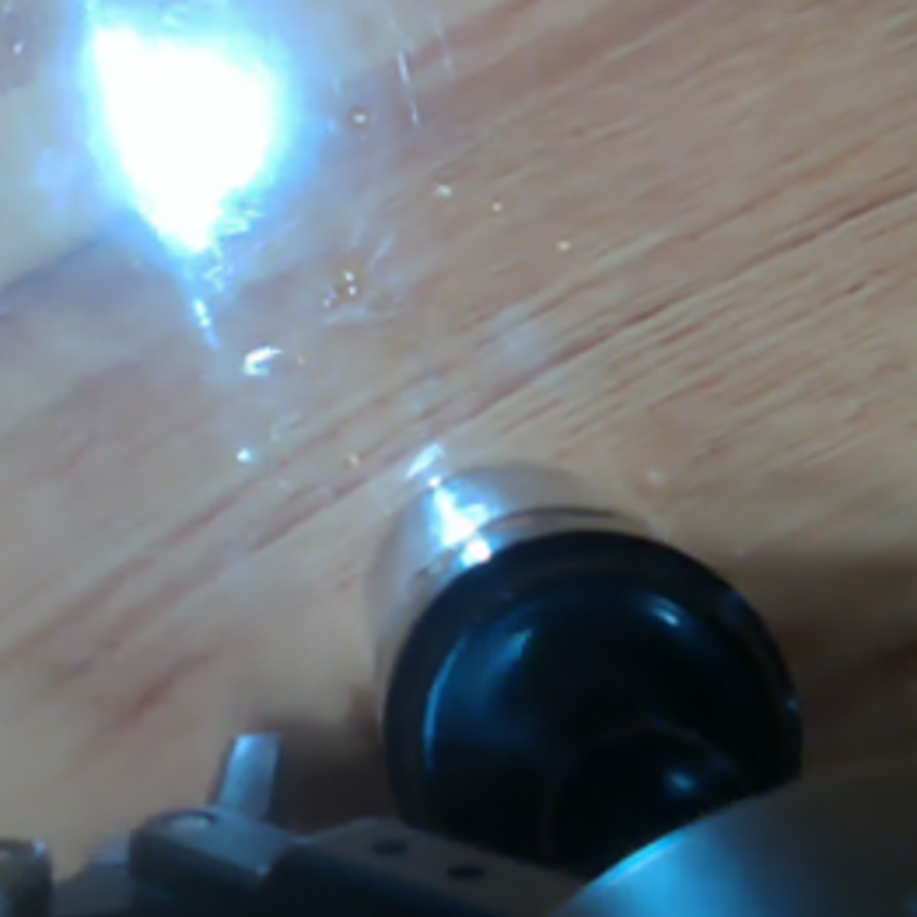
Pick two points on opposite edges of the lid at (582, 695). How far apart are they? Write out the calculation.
Real size ~ 6.1 cm
Endpoints: (392, 789), (754, 612)
Size in pixels = sqrt((754 - 392)**2 + (789 - 612)**2) = 403 px
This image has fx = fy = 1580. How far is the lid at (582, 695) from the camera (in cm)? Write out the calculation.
Depth = focal length * real size / size in pixels = 1580 * 6.1 / 403 = 23.9 cm
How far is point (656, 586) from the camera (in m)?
0.240
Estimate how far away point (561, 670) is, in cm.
23.4
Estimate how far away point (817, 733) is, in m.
0.357
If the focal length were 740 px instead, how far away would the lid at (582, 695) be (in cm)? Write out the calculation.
Depth = focal length * real size / size in pixels = 740 * 6.1 / 403 = 11.2 cm
